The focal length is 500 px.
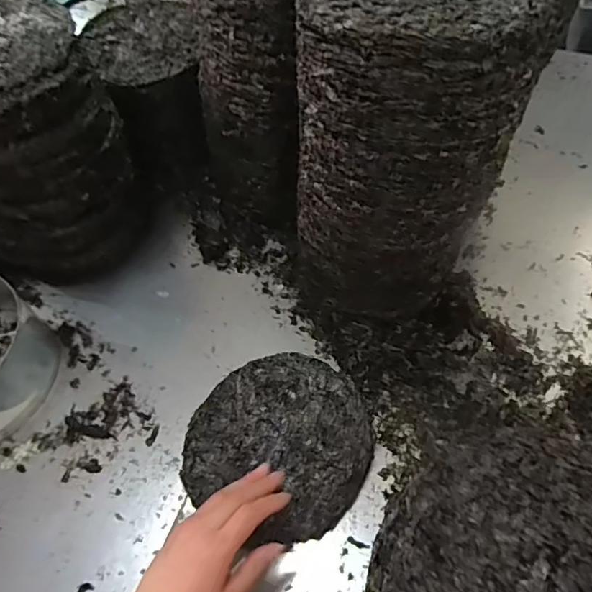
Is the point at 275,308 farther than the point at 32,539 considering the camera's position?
Yes

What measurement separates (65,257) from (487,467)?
0.570 meters

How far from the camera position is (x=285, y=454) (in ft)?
1.763

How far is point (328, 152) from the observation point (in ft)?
1.408

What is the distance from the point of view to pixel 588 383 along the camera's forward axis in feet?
1.759

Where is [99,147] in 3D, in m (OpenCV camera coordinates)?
(-0.222, -0.172, 0.618)

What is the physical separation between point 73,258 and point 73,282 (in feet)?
0.131

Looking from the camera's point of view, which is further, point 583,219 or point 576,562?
point 583,219

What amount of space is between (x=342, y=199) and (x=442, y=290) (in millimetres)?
244

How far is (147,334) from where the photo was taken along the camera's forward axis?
662 millimetres

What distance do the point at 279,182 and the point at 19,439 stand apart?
42.3 cm

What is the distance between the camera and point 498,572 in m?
0.306

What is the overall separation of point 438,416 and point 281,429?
0.572ft

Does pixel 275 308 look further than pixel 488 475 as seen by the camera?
Yes

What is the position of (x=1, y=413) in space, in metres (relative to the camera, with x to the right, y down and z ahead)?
(-0.309, 0.126, 0.577)

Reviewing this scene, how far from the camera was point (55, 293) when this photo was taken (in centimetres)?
71.9

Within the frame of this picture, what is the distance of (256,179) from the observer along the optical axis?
2.200 ft

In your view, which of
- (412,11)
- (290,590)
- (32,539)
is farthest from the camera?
(32,539)

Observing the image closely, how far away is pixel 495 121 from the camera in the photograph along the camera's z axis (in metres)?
0.376

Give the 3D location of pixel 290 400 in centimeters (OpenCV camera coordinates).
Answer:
(-0.2, 11.8, 57.0)

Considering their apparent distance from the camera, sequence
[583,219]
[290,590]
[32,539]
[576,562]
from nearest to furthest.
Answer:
[576,562]
[290,590]
[32,539]
[583,219]

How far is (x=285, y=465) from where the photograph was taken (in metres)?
0.530

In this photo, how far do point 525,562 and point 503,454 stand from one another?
0.068 m
